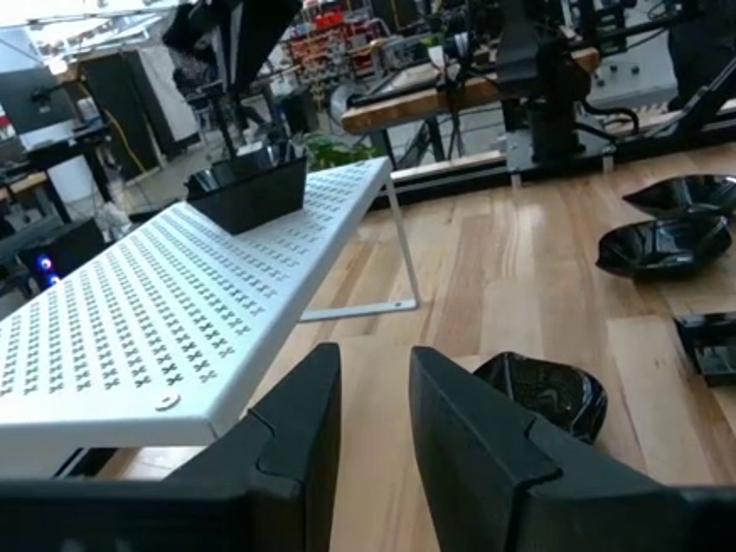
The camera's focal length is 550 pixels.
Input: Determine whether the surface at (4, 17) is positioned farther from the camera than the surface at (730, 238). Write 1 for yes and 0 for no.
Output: 1
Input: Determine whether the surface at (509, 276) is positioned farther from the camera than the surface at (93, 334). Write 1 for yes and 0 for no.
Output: 1
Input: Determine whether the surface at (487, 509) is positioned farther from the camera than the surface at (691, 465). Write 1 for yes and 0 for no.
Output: 0
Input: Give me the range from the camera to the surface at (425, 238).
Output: 61.4 cm.
